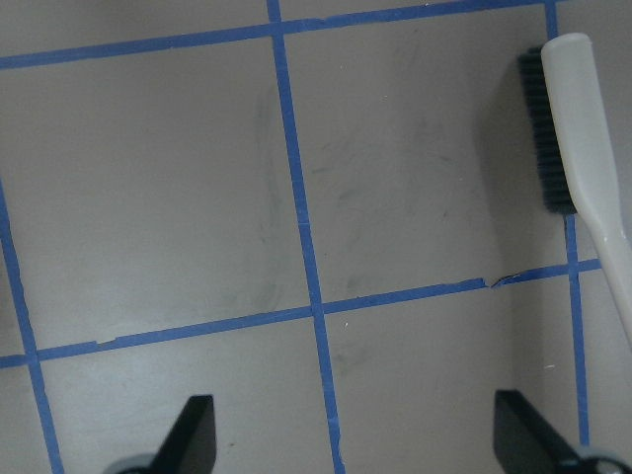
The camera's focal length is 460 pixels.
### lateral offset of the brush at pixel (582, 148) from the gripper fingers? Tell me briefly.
7.5 inches to the right, more or less.

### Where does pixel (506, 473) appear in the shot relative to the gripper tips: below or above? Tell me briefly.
In the shot, pixel (506, 473) is below the gripper tips.

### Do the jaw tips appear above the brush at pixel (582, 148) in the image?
No.

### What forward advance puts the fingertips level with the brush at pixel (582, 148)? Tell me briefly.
Around 8.1 inches forward.

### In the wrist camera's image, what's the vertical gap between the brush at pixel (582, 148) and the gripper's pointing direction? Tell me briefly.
Target offset 4.2 inches up.

